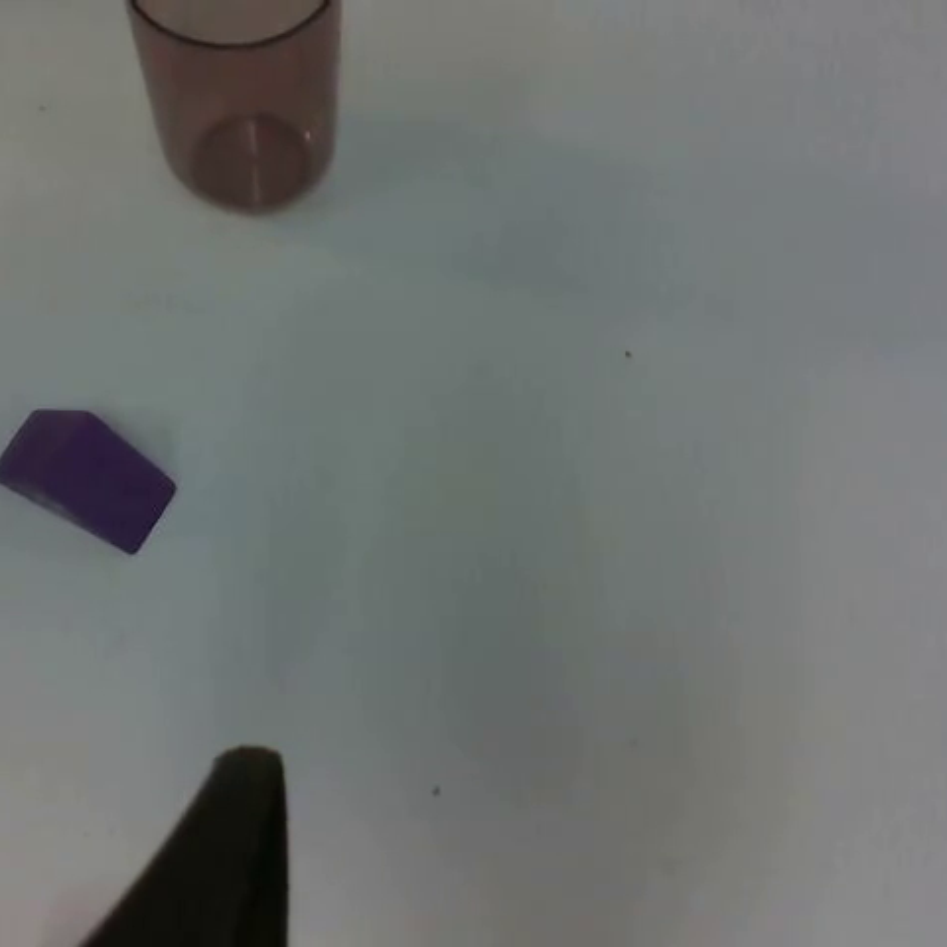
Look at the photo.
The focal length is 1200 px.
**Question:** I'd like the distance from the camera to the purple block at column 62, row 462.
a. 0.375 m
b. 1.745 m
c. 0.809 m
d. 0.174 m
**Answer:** a. 0.375 m

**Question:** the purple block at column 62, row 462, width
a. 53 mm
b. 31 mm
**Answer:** b. 31 mm

